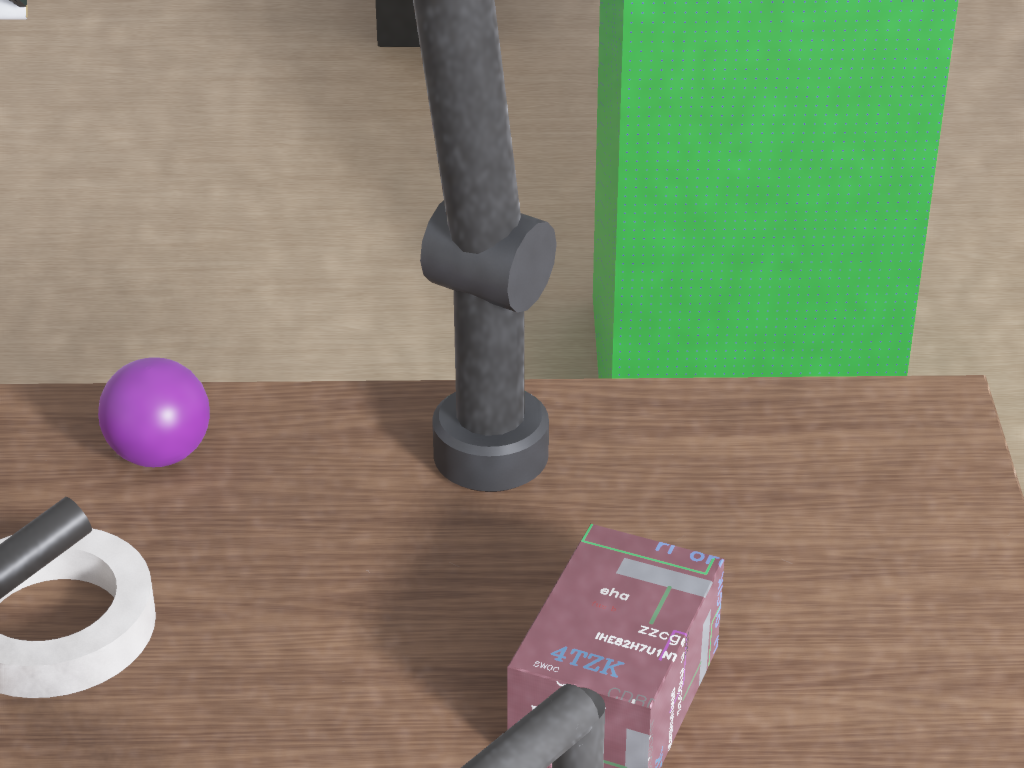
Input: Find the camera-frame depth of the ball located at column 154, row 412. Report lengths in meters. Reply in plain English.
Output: Around 1.26 metres.
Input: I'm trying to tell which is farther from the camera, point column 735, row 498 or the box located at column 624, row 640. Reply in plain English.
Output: The more distant is point column 735, row 498.
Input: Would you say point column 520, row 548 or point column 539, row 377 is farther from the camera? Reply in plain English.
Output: point column 539, row 377
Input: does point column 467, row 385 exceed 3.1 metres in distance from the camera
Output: nope
